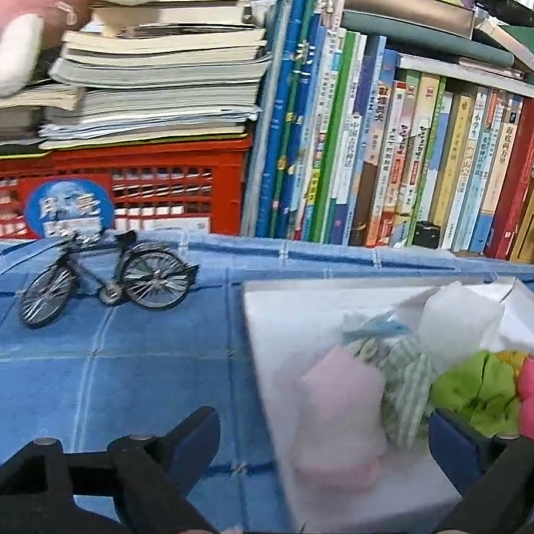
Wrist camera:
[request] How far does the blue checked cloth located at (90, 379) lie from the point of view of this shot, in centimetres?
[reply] about 28.9 centimetres
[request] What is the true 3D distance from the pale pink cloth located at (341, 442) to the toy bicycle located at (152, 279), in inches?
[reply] about 9.9 inches
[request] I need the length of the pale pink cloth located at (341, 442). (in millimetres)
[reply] about 78 millimetres
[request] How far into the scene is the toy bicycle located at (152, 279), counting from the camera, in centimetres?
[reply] about 38.7 centimetres
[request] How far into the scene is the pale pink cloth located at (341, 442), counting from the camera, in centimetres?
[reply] about 23.4 centimetres
